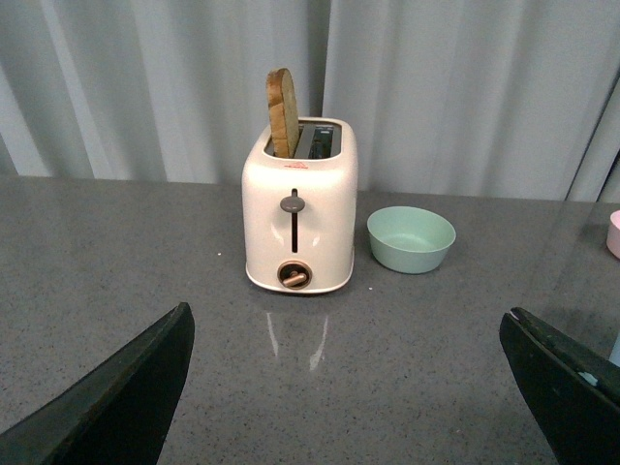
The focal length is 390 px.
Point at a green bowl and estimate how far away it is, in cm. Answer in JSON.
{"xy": [412, 237], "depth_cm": 58.3}
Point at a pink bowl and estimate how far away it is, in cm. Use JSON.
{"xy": [614, 228], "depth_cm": 56.1}
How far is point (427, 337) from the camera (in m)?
0.421
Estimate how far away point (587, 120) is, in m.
0.632
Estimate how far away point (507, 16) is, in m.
0.573
